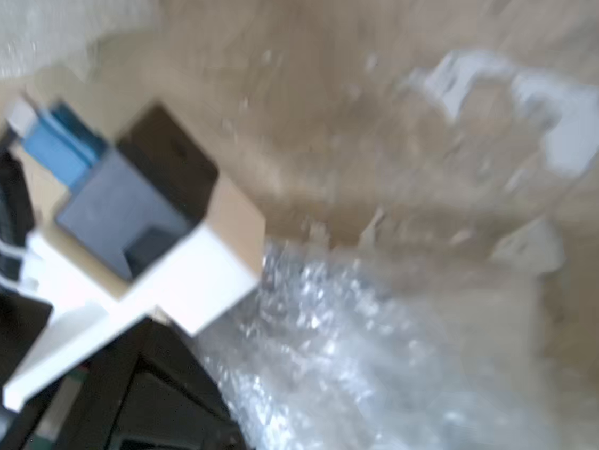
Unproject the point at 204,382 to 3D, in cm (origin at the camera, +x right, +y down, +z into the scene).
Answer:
(-3.9, 6.0, 14.0)

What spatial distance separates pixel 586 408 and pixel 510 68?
0.278ft

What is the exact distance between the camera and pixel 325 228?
0.477 ft

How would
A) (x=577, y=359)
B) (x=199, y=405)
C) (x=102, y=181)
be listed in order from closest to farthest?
(x=102, y=181)
(x=577, y=359)
(x=199, y=405)

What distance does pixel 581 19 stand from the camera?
0.351ft

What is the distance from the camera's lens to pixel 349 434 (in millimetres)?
143

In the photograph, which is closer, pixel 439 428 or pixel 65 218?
pixel 65 218

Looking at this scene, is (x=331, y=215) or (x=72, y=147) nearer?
(x=72, y=147)

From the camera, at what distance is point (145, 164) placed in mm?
73

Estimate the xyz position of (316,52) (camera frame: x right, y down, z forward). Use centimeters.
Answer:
(0.5, -6.0, 14.4)

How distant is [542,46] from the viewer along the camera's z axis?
0.11m

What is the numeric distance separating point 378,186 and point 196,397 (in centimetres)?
10.0

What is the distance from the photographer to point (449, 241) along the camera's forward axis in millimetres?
124

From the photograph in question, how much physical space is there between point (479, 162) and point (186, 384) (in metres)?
0.12

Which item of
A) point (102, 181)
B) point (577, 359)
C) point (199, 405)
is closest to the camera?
point (102, 181)

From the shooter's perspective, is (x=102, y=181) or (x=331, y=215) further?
(x=331, y=215)

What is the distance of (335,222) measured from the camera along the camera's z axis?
0.469 ft

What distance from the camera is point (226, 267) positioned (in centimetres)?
8.2

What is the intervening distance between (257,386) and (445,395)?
0.253 ft

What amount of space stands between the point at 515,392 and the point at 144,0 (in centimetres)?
22.6

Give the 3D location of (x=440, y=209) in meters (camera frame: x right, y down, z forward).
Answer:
(0.042, -0.004, 0.124)

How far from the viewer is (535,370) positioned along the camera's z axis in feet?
0.37
